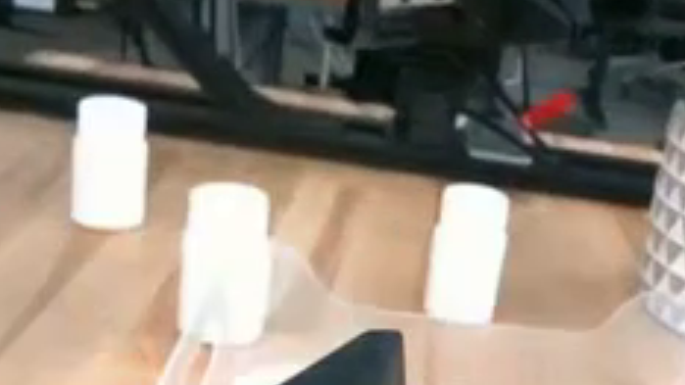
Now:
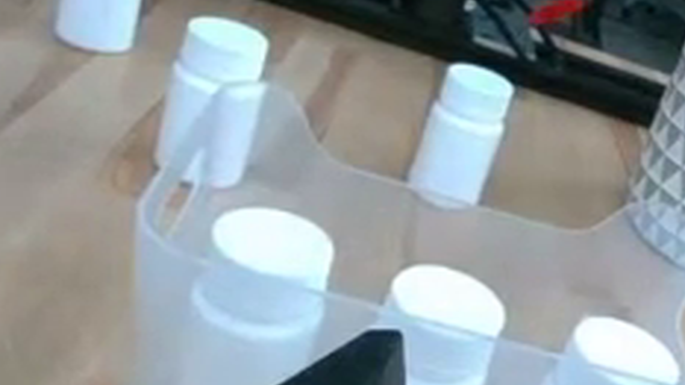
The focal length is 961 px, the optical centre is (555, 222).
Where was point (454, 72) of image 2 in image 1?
[449, 193]
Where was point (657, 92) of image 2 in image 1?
[651, 176]
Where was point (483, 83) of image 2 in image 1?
[478, 201]
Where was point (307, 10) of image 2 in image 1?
[306, 153]
